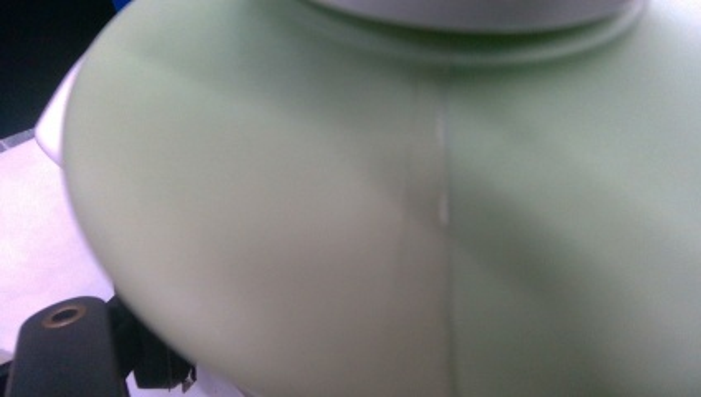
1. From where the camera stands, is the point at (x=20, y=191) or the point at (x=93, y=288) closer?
the point at (x=93, y=288)
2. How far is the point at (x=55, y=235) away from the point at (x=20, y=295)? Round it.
0.05 m
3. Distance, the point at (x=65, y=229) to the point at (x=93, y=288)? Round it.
0.07 m
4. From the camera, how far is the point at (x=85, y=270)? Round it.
0.27 m
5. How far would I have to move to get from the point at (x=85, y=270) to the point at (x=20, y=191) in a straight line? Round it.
0.11 m
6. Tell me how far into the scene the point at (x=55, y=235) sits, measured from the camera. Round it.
0.29 m
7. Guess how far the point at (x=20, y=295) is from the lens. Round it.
0.26 m
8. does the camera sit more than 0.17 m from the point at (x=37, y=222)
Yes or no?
yes
